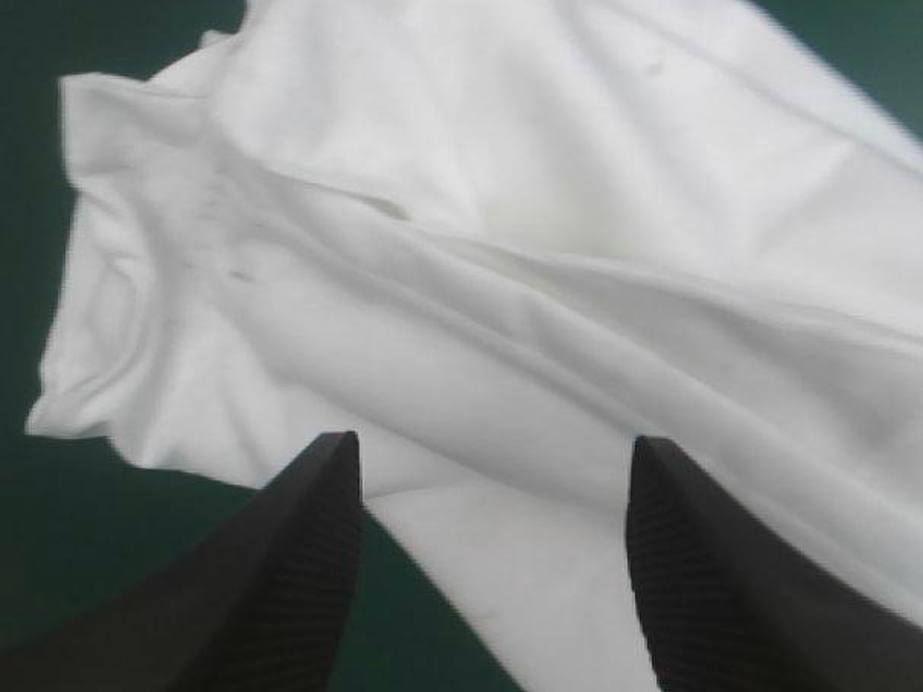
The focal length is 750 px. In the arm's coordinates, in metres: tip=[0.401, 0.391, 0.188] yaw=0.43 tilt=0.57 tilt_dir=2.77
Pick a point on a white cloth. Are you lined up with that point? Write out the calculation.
White cloth: at (495, 218)
Where the gripper would land: (623, 424)
Error right in the image ≈ -0.038 m
Error up in the image ≈ 0.057 m
Image right, in the arm's axes = (cos(yaw), sin(yaw)) = (cos(0.43), sin(0.43)) = (0.909, 0.417)
Image up, in the arm's axes = (-sin(yaw), cos(yaw)) = (-0.417, 0.909)
Move = error right × image right + error up × image up = -0.038 × (0.909, 0.417) + 0.057 × (-0.417, 0.909) = (-0.058, 0.036) m
Goal = tip + move = (0.401, 0.391) + (-0.058, 0.036) = (0.343, 0.427) m
Length of the move = √((-0.058)² + 0.036²) = 0.068 m
Lined up (within 0.02 m)? 0.068 ≥ 0.02, so no
